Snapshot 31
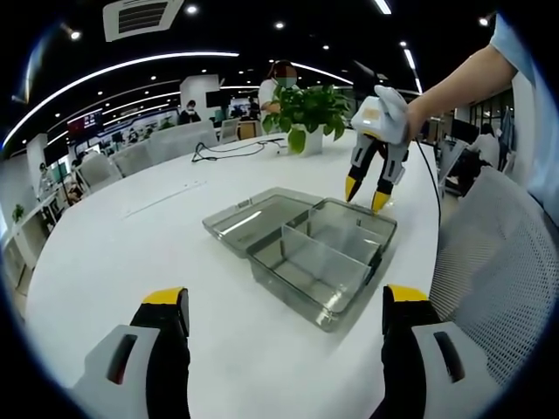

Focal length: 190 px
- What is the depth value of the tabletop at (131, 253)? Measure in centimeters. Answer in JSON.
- {"result_cm": 23.2}
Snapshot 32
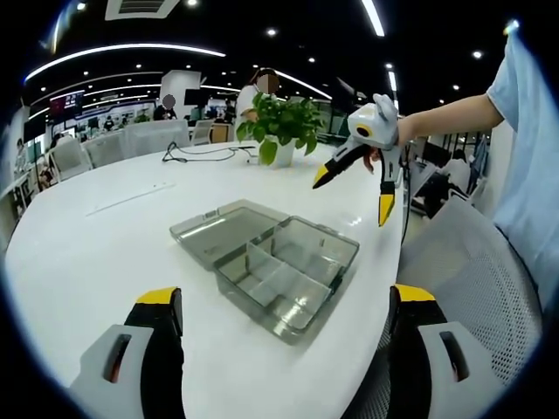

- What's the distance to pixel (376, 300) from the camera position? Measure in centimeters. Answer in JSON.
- {"result_cm": 20.4}
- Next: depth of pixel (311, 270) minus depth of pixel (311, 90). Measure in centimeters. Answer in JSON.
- {"result_cm": -431.2}
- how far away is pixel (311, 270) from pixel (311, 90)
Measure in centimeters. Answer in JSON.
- {"result_cm": 561.5}
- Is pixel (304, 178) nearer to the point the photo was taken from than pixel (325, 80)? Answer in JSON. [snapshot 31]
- {"result": true}
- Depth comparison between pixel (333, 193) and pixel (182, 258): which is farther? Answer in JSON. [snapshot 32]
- {"result": "pixel (333, 193)"}
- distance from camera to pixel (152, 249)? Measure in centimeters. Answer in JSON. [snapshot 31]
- {"result_cm": 24.4}
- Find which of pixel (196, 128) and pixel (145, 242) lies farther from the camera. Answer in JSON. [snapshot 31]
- {"result": "pixel (196, 128)"}
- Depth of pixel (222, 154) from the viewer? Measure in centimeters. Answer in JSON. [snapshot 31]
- {"result_cm": 81.9}
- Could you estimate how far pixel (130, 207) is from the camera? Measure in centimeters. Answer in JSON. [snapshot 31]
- {"result_cm": 38.5}
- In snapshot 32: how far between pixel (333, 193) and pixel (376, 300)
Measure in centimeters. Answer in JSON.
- {"result_cm": 38.4}
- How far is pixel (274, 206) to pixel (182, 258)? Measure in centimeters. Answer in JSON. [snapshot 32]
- {"result_cm": 23.5}
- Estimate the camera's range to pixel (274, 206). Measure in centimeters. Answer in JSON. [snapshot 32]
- {"result_cm": 41.6}
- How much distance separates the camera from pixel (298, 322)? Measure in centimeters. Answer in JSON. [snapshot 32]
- {"result_cm": 17.2}
